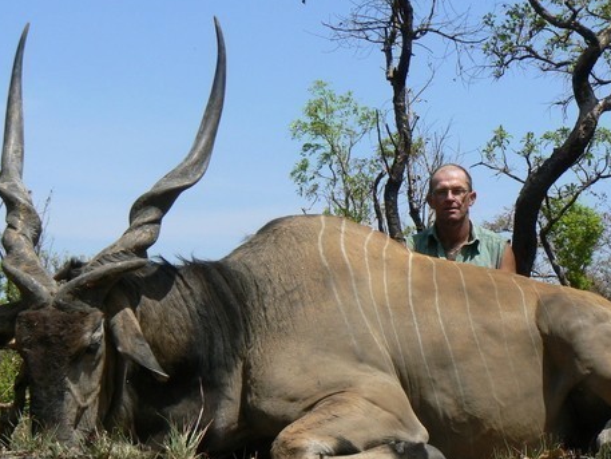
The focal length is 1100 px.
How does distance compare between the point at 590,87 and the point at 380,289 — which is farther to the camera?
the point at 590,87

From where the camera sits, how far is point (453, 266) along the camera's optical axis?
15.5ft

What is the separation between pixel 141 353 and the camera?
13.0 feet

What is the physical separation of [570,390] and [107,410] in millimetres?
1876

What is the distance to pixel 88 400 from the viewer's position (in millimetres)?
3921

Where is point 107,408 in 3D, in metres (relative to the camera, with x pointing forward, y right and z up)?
(4.11, -0.74, -0.67)

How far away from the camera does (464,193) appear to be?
6098 millimetres

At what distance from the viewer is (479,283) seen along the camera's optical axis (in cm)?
465

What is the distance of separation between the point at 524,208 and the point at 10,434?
6.13 m

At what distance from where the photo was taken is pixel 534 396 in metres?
4.51

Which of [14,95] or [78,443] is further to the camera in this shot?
[14,95]

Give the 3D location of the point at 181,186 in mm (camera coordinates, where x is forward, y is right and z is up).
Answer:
(4357, -492, 169)

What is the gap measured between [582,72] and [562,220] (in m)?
3.87

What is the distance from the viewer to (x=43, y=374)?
382 cm

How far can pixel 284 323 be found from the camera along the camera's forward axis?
4.27 meters

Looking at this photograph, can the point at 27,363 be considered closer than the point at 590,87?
Yes

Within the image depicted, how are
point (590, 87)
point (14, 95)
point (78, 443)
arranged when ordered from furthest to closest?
1. point (590, 87)
2. point (14, 95)
3. point (78, 443)

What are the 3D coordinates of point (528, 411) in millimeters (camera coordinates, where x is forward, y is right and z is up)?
(4491, 915, -745)

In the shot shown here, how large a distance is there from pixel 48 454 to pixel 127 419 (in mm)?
482

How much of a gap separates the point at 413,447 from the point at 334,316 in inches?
24.5

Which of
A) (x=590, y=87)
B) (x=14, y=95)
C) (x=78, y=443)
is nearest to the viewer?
(x=78, y=443)

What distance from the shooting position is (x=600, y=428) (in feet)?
14.9

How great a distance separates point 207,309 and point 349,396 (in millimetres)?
668
